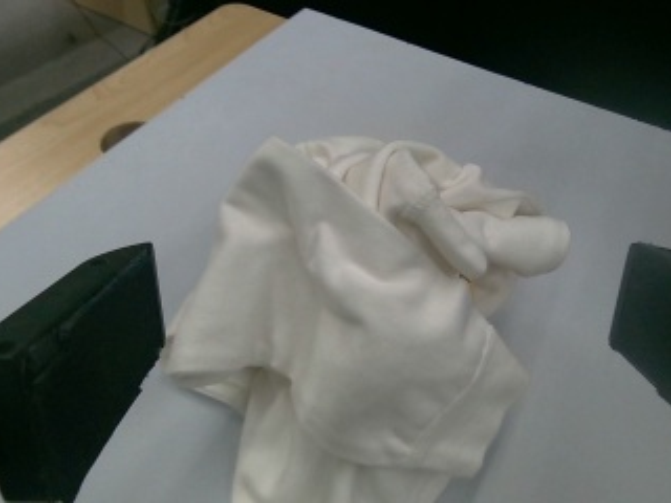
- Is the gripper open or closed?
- It is open.
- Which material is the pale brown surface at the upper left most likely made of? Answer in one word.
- Wood
- What's the distance from my viewpoint to the white cloth at pixel (355, 336) in centimeters?
- 17 cm
- What distance separates the spot at (286, 179) from the camera in centimeters?
- 18 cm
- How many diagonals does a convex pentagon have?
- A convex pentagon has five diagonals.
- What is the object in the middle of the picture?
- A crumpled white garment or cloth.
- Could you estimate how far the spot at (242, 110) is from the camera in centimeters?
- 39 cm
